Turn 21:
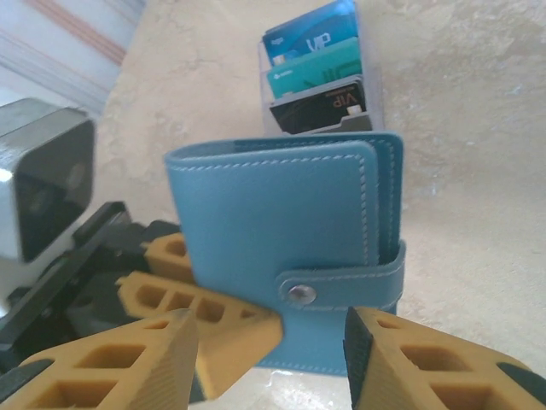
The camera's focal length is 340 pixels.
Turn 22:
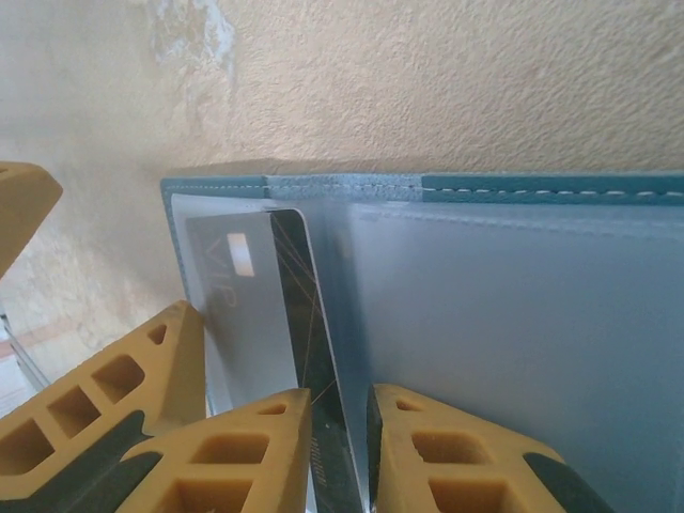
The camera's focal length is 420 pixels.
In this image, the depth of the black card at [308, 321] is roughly 10.2 cm.
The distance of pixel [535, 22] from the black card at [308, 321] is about 7.4 cm.
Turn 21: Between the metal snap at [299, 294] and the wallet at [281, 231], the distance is 2.5 cm.
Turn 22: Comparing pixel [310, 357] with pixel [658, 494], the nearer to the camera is pixel [658, 494].
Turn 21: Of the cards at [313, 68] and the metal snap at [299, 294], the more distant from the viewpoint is the cards.
